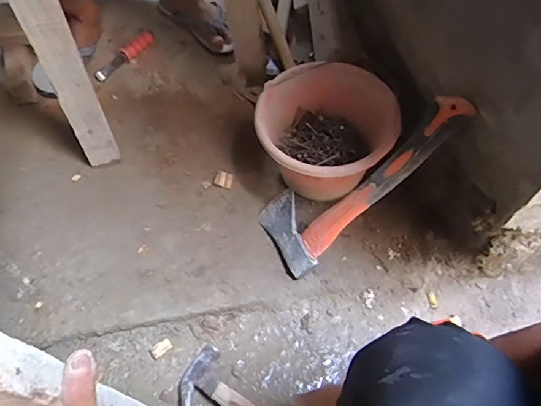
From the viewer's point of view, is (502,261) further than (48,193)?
No

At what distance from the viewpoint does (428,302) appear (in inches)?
30.60

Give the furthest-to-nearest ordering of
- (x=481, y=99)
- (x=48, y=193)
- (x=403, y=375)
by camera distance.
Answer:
1. (x=48, y=193)
2. (x=481, y=99)
3. (x=403, y=375)

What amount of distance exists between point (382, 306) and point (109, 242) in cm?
48.5

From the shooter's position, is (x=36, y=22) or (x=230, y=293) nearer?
(x=36, y=22)

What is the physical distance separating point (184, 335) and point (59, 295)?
214 millimetres

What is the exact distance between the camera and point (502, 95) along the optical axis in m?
0.531

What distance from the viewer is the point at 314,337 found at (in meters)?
0.744

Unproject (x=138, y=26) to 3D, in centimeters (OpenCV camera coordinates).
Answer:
(-33.1, -44.4, 113.8)

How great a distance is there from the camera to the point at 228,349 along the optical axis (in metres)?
0.740

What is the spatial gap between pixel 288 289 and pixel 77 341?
0.350 m

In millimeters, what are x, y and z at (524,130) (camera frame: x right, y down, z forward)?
(284, -81, 507)

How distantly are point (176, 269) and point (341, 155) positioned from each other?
352 millimetres

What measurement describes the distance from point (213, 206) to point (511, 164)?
501 millimetres

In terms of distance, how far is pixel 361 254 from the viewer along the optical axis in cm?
79.8

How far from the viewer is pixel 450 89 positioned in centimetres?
64.3

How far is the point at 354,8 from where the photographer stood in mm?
1008

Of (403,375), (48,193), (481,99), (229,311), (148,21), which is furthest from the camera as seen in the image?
(148,21)

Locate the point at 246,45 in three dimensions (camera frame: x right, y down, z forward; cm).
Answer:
(-4.4, -28.6, 82.5)

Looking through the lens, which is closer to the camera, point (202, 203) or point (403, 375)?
point (403, 375)

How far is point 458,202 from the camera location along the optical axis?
725 millimetres

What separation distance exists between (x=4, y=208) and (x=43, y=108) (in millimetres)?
252

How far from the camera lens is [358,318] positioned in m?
0.763
